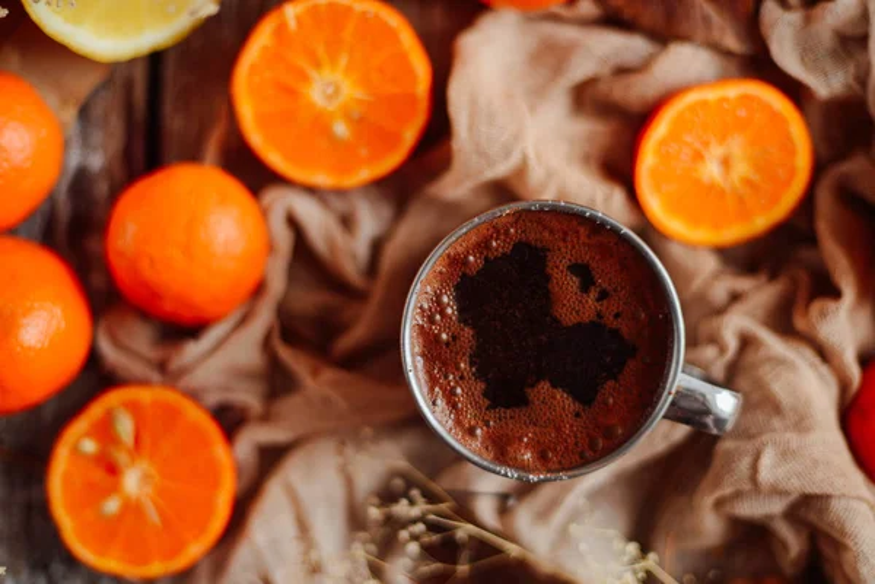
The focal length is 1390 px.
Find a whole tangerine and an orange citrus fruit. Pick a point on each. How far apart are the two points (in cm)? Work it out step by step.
Whole tangerine: at (187, 244), depth ≈ 46.0 cm
Orange citrus fruit: at (142, 482), depth ≈ 47.3 cm
Difference in the image plane ≈ 8.2 cm
Depth difference = 47.3 − 46.0 = 1.3 cm
Straight-line distance = √(difference in the image plane² + depth difference²) = √(8.2² + 1.3²) = 8.3 cm
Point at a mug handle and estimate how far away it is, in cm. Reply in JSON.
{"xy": [703, 403], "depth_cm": 43.9}
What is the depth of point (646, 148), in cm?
46.8
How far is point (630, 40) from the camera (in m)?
0.484
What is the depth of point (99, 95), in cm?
50.9
